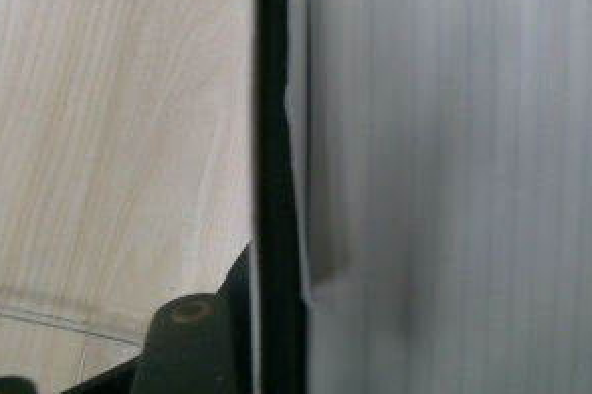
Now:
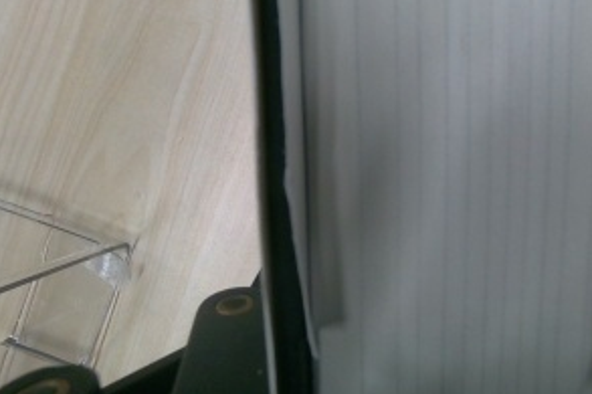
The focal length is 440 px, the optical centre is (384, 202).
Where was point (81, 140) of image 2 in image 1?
[111, 241]
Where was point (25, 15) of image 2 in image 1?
[48, 128]
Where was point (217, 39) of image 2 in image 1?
[235, 124]
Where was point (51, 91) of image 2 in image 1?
[78, 197]
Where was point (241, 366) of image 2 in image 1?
on the gripper
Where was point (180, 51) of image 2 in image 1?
[201, 140]
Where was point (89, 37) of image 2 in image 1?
[111, 139]
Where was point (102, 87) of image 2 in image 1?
[127, 186]
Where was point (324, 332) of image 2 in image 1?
moved
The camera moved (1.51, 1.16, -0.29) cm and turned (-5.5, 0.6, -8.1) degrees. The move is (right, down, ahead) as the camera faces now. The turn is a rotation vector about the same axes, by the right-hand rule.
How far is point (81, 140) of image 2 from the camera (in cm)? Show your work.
Same point in image 1: (111, 241)
Lens distortion: small
Corrected for the turn = (111, 241) rotated by (5.5, -0.6, 8.1) degrees = (105, 160)
Shift in x = 105 - 81 = 24 px
Pixels from centre = 105 - 384 = -279 px
Depth = (focal length * move right - pixels from centre * move ahead) / shift = (440 * 1.51 - (-279) * (-0.29)) / 24 = (664.4 - 80.91) / 24 = 583.49 / 24 = 24.3 cm
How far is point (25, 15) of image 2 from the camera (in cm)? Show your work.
Same point in image 1: (48, 128)
Lens distortion: small
Corrected for the turn = (48, 128) rotated by (5.5, -0.6, 8.1) degrees = (49, 34)
Shift in x = 49 - 25 = 24 px
Pixels from centre = 49 - 384 = -335 px
Depth = (focal length * move right - pixels from centre * move ahead) / shift = (440 * 1.51 - (-335) * (-0.29)) / 24 = (664.4 - 97.15) / 24 = 567.25 / 24 = 23.6 cm
